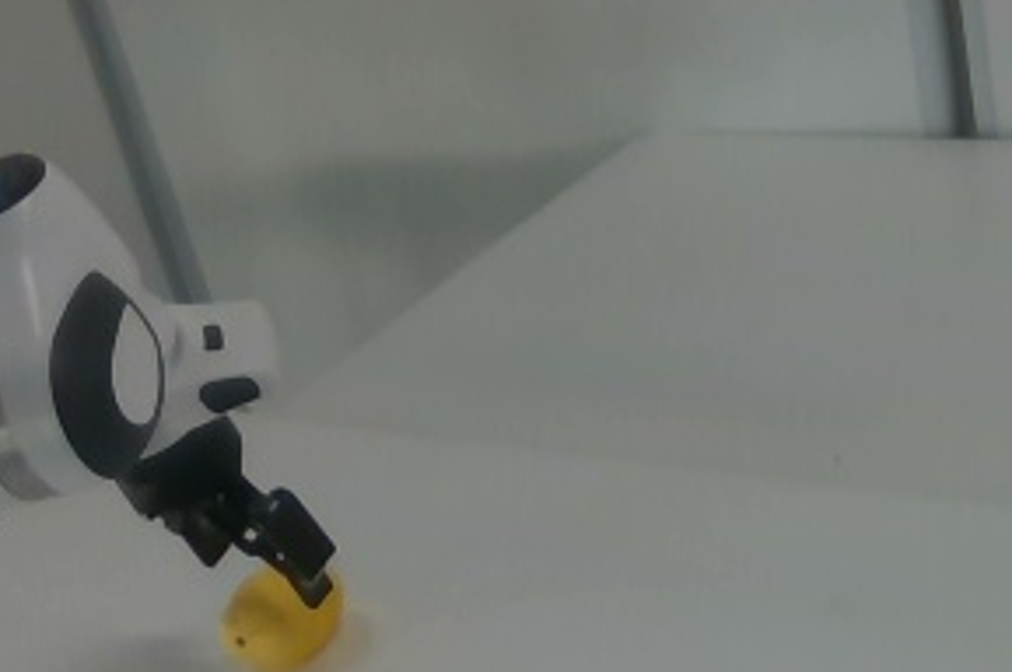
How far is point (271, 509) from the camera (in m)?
1.272
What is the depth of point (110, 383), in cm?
109.0
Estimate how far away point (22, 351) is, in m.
1.074
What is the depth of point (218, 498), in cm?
128.2
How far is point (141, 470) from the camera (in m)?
1.239
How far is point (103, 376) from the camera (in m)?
1.085
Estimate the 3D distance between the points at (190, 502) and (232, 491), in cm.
2.7
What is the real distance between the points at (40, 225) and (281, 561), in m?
0.284
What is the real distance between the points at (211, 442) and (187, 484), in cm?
2.9
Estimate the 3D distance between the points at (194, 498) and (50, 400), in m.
0.200
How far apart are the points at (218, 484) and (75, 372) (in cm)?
20.1
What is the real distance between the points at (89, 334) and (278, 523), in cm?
21.4
